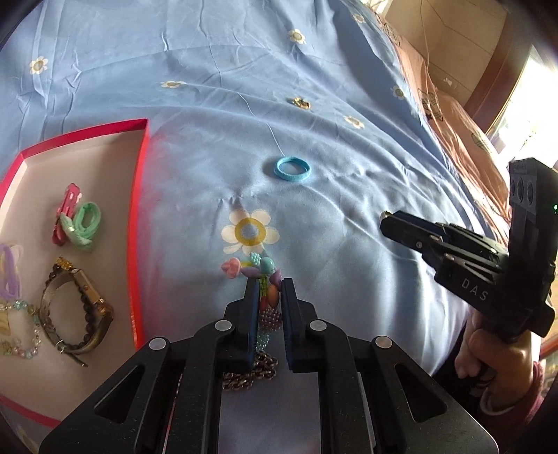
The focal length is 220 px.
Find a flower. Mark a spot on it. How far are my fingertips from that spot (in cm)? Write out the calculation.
Where the fingertips would meet: at (268, 285), depth ≈ 13.1 cm
Flower: at (248, 231), depth ≈ 17.3 cm
Forward = object depth − fingertip depth = 17.3 − 13.1 = 4.2 cm
Right of the fingertips ≈ -1.6 cm
Down from the fingertips ≈ -3.4 cm
Total distance = √(forward² + right² + down²) = √(4.2² + (-1.6)² + (-3.4)²) = 5.6 cm
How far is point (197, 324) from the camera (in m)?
0.121
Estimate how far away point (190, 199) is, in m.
0.176
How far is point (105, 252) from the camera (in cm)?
12.9
